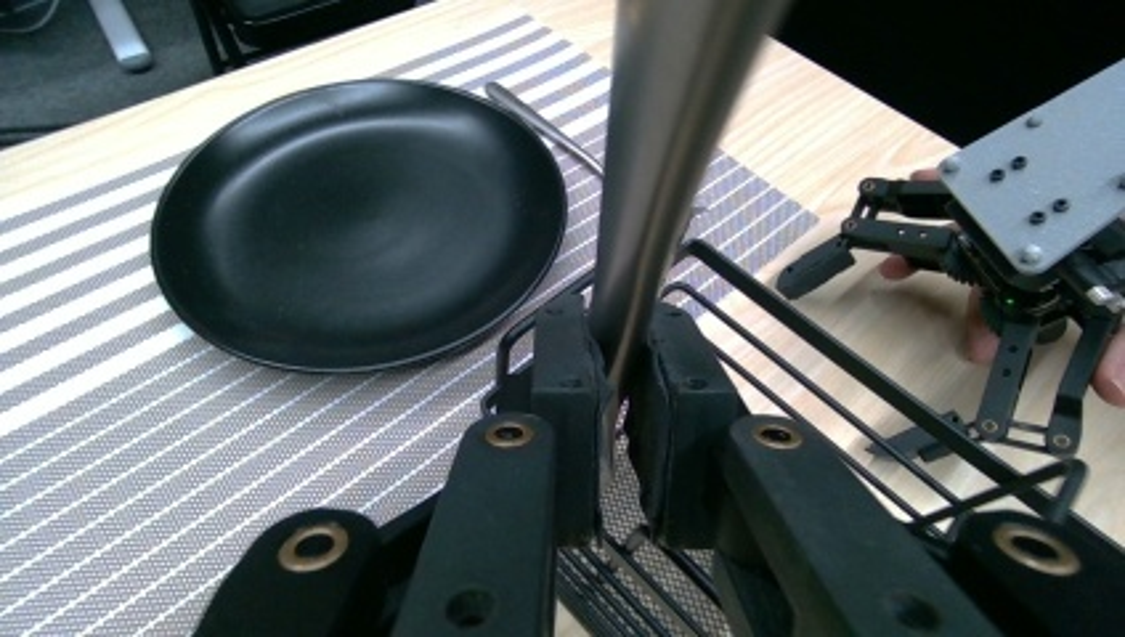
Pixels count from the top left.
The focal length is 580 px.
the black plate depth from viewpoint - 322 mm.
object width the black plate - 206 mm.
